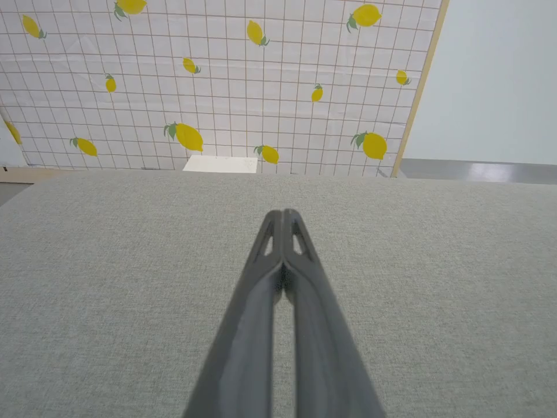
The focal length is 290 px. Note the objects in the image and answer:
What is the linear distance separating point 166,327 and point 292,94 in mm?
725

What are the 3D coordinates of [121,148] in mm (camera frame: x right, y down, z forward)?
(-502, -195, 878)

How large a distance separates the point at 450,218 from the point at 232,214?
25.2 cm

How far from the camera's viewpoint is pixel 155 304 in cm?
22.0

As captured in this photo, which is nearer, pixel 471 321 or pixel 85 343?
pixel 85 343

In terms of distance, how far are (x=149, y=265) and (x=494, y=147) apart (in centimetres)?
129.7

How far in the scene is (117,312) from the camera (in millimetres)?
214

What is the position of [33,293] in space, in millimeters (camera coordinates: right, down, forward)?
(-201, 70, 223)

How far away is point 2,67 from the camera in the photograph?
0.715m

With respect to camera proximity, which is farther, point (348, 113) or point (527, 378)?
point (348, 113)

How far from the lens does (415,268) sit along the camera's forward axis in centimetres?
26.1

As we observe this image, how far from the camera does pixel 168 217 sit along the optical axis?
1.006ft

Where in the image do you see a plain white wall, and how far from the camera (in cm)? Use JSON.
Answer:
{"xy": [527, 81], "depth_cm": 93.9}

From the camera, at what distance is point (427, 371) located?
0.625 ft

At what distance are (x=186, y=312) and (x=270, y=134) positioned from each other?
2.344 ft

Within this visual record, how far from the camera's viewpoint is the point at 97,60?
720mm

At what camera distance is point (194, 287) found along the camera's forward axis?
23.4 cm

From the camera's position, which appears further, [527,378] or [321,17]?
[321,17]
